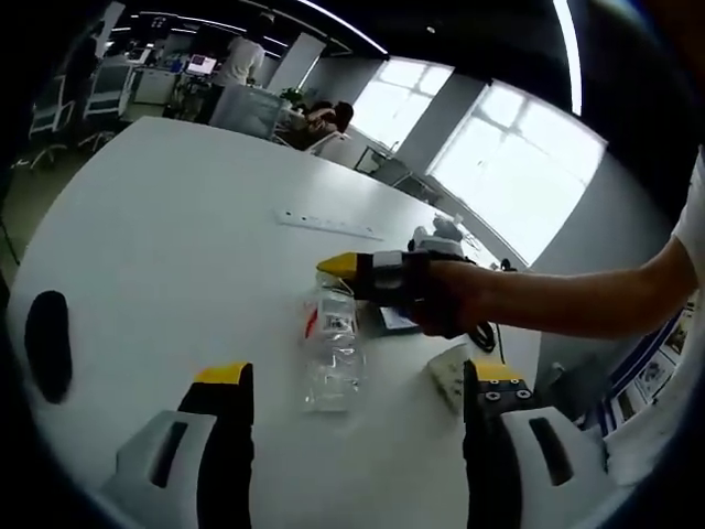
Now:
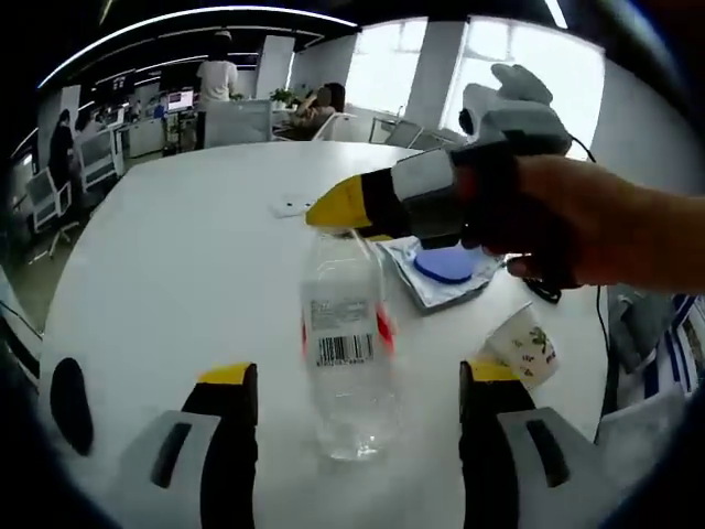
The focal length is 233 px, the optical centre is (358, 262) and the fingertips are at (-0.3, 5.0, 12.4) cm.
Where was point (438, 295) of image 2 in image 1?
[396, 322]
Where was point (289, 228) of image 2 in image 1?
[287, 237]
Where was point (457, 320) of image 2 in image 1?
[406, 344]
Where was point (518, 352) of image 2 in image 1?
[451, 375]
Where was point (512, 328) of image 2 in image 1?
[449, 358]
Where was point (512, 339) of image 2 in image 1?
[449, 365]
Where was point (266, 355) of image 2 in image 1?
[258, 342]
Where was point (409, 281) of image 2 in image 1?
[377, 307]
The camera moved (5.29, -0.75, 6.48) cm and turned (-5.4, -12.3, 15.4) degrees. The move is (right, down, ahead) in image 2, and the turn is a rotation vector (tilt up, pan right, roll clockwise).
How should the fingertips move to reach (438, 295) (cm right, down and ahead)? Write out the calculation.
Same point in image 1: (396, 322)
Lens distortion: too large to triangulate
Estimated depth ≈ 27.3 cm
Right of the camera ≈ 9.9 cm
Down from the camera ≈ 4.1 cm
From the fingertips = (right, down, depth) − fingertips = (9.9, 4.1, 27.3) − (-0.3, 5.0, 12.4) = (10.2, -0.9, 14.9) cm
Between the fingers? no
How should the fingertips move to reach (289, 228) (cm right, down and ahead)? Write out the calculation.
Same point in image 1: (287, 237)
Lens distortion: small
Corrected for the turn = (287, 237) rotated by (5.4, 12.3, -15.4) degrees = (331, 229)
Disparity in x = 331 − 289 = 42 px
Pixels from centre = 331 − 358 = -27 px
Depth = (focal length × move right − pixels from centre × move ahead) / disparity = (233 × 5.29 − (-27) × 6.48) / 42 = (1232.57 − (-174.96)) / 42 = 1407.53 / 42 = 33.5 cm
Right of the camera ≈ -10.4 cm
Down from the camera ≈ -5.1 cm
From the fingertips = (right, down, depth) − fingertips = (-10.4, -5.1, 33.5) − (-0.3, 5.0, 12.4) = (-10.1, -10.1, 21.1) cm
Between the fingers? no
